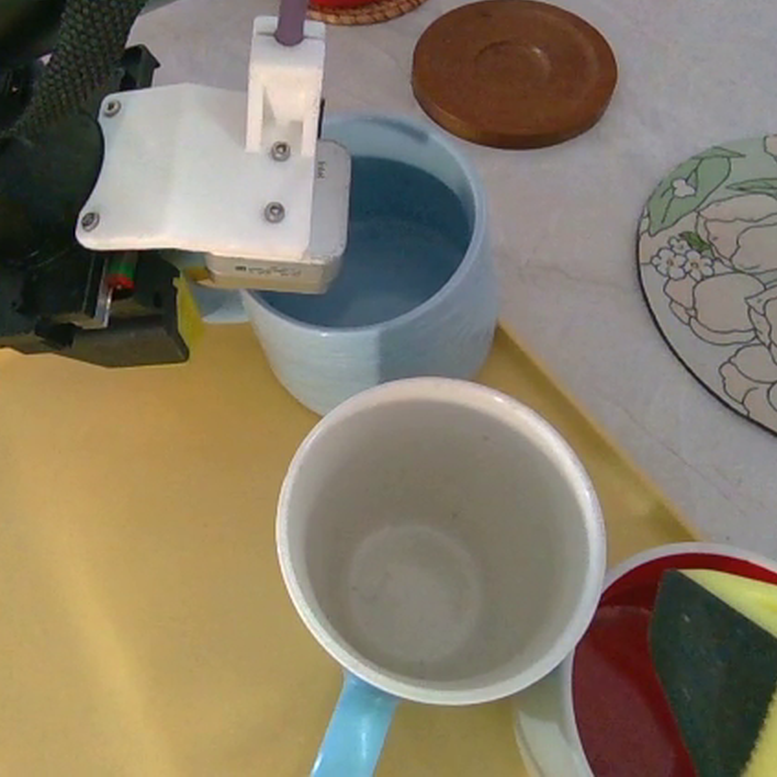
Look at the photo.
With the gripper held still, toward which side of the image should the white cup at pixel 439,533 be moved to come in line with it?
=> left
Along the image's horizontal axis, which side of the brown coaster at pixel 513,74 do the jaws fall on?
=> left
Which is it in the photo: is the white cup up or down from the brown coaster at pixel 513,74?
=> down
